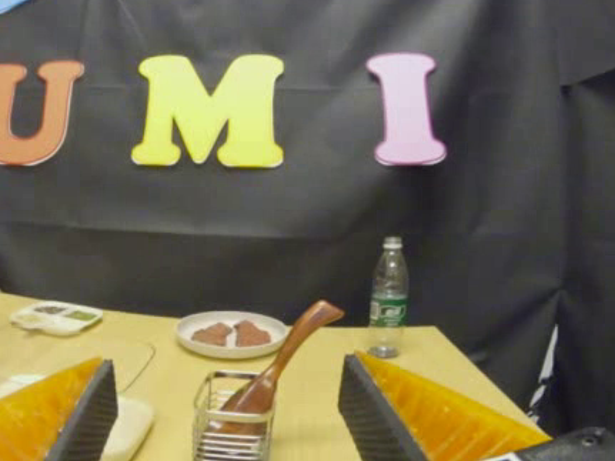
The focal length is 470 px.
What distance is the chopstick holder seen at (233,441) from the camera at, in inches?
The chopstick holder seen at (233,441) sits about 15.3in away.
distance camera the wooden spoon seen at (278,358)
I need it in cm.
I'd estimate 43.3cm.
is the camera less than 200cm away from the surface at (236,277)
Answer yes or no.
Yes.
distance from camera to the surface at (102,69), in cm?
94.8cm.
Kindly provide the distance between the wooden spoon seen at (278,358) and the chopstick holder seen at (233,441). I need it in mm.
103mm or so.
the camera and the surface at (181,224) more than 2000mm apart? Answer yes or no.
No.
